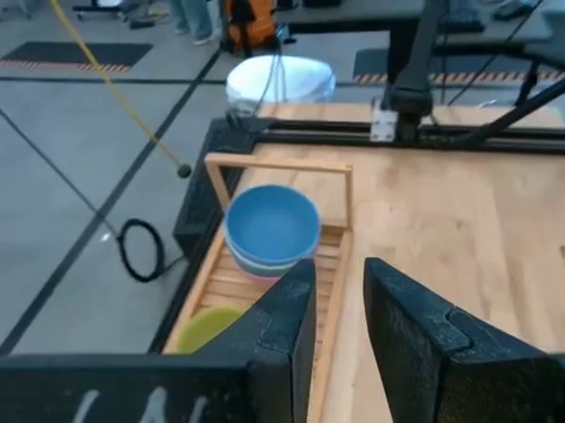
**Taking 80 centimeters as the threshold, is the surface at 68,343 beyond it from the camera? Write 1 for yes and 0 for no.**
1

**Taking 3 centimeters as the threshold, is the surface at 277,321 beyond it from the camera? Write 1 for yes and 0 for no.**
1

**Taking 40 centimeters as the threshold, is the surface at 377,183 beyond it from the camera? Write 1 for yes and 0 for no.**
1

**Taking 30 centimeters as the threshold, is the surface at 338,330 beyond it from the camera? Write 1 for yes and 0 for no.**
1

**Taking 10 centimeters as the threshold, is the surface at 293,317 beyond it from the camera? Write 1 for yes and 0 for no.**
0

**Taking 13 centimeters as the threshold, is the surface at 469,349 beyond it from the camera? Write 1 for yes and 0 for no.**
0

